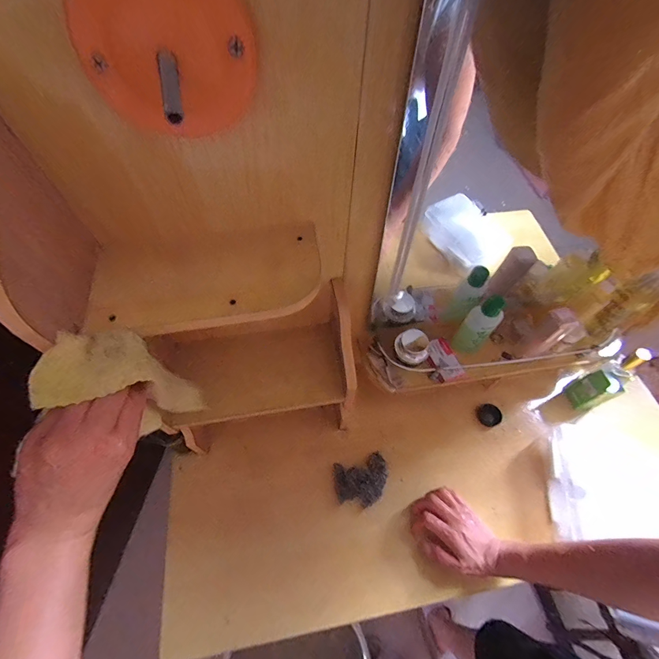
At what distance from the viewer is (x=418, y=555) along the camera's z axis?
1.589 ft

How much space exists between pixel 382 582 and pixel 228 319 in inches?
17.06

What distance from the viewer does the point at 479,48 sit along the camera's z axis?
0.27 m

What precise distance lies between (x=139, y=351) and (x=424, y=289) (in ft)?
1.50

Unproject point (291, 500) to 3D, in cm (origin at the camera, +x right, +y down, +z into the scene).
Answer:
(-5.9, 26.9, 53.1)

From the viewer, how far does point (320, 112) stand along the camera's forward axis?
0.25 m

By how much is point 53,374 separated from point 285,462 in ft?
1.28

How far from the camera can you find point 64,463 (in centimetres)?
22.9

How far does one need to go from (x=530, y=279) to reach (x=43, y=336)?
2.056 ft

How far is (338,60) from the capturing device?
222 mm

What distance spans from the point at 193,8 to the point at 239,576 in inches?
23.92

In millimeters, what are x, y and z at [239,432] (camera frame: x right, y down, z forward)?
(-151, 173, 566)

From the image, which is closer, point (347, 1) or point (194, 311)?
point (347, 1)

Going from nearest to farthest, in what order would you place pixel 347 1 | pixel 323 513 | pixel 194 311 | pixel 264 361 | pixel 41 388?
pixel 347 1 → pixel 41 388 → pixel 194 311 → pixel 264 361 → pixel 323 513

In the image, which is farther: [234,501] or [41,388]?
[234,501]

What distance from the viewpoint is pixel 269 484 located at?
540mm

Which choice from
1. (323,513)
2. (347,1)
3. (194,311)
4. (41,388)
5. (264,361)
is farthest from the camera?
(323,513)

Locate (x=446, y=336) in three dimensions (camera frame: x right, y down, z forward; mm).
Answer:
(198, 12, 571)

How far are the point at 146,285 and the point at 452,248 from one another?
0.64 meters

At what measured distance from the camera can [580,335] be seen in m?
0.51

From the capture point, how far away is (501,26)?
0.759ft

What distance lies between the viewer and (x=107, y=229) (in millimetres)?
301

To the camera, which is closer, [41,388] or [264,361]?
[41,388]
